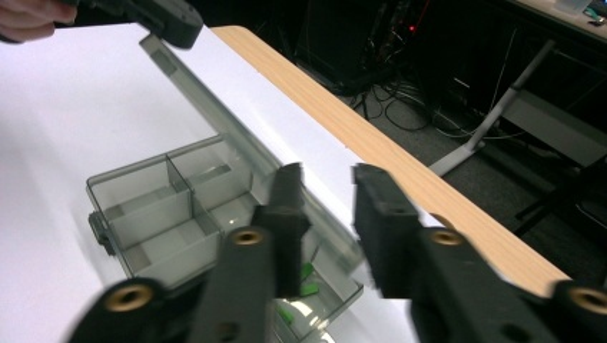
The range from the camera to the spot at (371,25) is 145 cm.
In camera coordinates, the spot at (483,117) has a depth of 179 cm.
The spot at (205,255) is at a depth of 24 cm.
From the lens, the spot at (65,286) is about 23 cm away.
Depth comparison of the spot at (503,23) and the spot at (234,212): the farther is the spot at (503,23).
